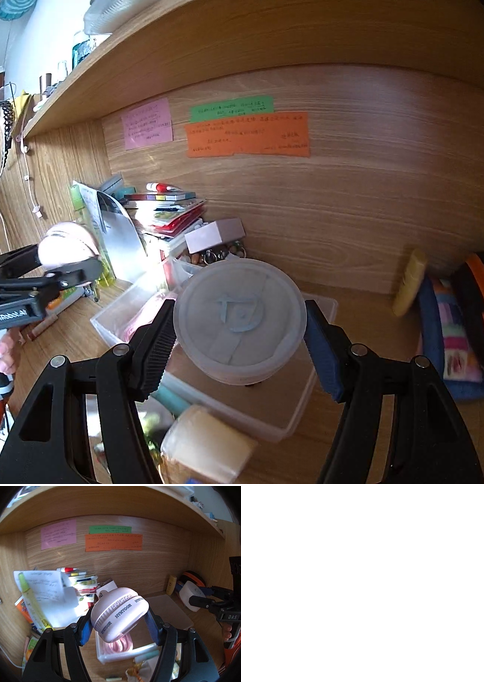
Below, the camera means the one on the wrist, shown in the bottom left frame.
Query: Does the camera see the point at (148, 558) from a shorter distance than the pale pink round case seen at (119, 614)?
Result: no
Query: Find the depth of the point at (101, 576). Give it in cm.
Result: 35.6 centimeters
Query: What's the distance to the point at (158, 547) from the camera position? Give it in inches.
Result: 13.8 inches
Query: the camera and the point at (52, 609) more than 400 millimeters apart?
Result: no
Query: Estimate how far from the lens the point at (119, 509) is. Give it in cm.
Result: 19.4 centimeters
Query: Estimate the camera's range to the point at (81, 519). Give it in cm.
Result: 23.5 centimeters
